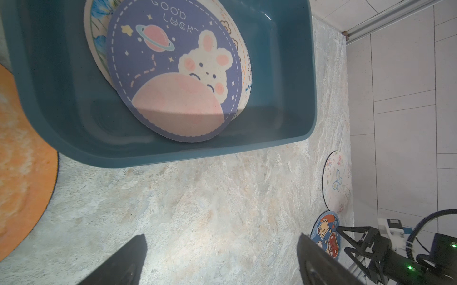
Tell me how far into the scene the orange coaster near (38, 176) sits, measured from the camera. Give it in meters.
0.144 m
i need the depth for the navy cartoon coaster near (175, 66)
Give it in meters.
0.201 m
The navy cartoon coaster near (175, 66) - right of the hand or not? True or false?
false
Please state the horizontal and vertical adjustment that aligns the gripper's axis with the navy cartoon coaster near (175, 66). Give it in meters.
0.061 m to the left / 0.081 m up
